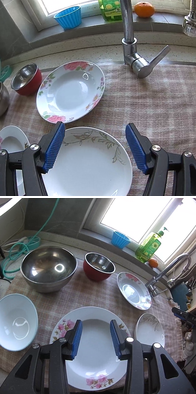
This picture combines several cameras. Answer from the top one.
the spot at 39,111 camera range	251 mm
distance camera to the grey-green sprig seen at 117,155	192 mm
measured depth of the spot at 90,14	415 mm
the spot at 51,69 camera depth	416 mm
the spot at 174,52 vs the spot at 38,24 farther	the spot at 38,24
